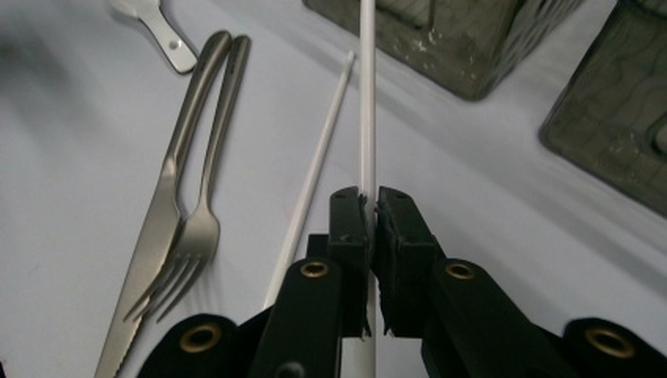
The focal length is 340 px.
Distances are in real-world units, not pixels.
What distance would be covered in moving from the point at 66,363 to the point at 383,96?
0.208 m

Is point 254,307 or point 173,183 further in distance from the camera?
point 173,183

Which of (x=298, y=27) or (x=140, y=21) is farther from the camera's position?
(x=140, y=21)

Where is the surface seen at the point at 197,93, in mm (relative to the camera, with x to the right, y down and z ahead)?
(-86, -60, 215)

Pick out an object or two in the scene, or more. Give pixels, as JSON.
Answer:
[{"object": "white chopstick", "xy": [365, 95]}]

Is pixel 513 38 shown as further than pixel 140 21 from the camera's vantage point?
No

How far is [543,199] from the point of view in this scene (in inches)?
6.06

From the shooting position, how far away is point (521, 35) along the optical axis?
161 millimetres

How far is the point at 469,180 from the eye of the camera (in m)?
0.163

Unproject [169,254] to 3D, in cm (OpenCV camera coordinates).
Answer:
(-8.3, 3.3, 17.2)

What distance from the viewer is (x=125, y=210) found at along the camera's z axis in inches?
7.62

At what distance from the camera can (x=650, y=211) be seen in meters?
0.146

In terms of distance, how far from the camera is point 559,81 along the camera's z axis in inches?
7.20

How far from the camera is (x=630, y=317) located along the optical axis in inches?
5.14

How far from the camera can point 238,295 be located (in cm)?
16.0

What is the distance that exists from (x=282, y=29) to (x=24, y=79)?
209 millimetres

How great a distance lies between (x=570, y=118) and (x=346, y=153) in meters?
0.102

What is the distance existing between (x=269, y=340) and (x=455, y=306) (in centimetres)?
3.1
